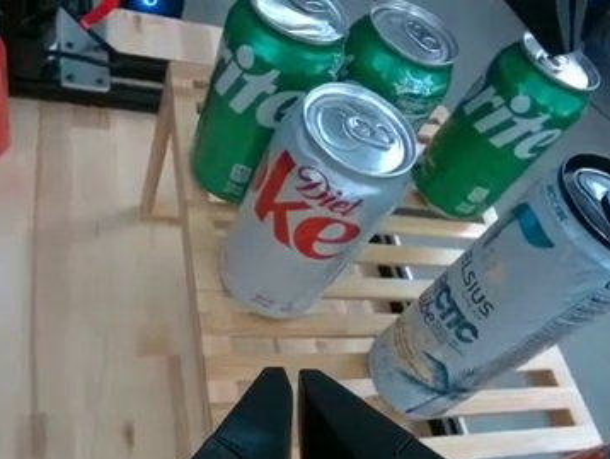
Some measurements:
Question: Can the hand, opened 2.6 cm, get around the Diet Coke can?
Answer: No

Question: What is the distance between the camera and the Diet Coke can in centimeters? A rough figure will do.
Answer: 23 cm

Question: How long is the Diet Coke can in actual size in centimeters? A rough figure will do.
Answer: 13 cm

